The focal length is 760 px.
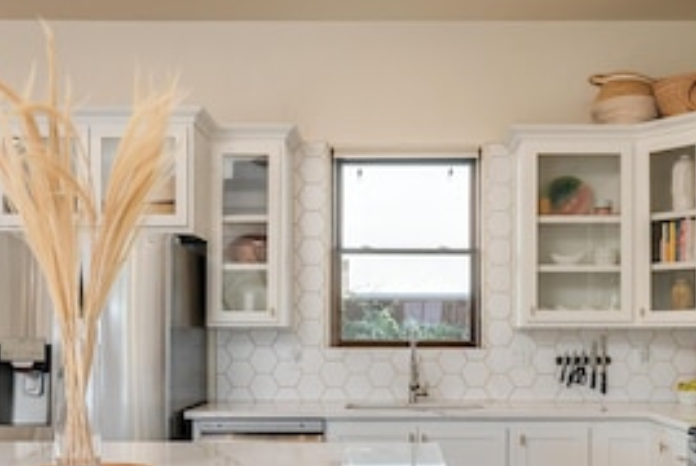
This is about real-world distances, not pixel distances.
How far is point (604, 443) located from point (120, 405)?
214 centimetres

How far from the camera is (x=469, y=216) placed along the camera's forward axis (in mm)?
4057

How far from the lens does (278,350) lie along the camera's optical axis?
4002mm

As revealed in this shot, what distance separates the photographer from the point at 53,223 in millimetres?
1590

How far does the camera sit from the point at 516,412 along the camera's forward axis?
11.0 ft

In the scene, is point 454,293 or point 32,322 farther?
point 454,293

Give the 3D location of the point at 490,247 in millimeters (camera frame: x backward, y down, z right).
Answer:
(-3966, 89, 759)

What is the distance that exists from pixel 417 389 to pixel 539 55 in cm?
186

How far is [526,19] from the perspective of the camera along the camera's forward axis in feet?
13.2

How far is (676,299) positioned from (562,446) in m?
0.90

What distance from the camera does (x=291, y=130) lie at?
3859mm

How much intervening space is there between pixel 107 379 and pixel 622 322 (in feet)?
7.83

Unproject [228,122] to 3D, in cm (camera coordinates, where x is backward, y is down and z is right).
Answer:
(-403, -54, -59)

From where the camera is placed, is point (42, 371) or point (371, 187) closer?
point (42, 371)

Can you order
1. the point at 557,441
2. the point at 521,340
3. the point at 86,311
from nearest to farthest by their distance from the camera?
the point at 86,311
the point at 557,441
the point at 521,340

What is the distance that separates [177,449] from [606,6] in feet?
9.90

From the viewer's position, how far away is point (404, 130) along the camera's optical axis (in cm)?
406

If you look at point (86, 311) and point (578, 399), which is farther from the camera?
point (578, 399)

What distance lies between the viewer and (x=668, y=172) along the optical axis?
11.8 ft

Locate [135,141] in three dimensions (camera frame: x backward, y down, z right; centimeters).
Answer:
(-163, -18, -43)

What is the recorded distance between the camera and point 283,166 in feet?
12.5

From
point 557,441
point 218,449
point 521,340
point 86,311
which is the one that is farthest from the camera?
point 521,340

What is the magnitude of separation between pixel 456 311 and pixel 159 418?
5.37 ft
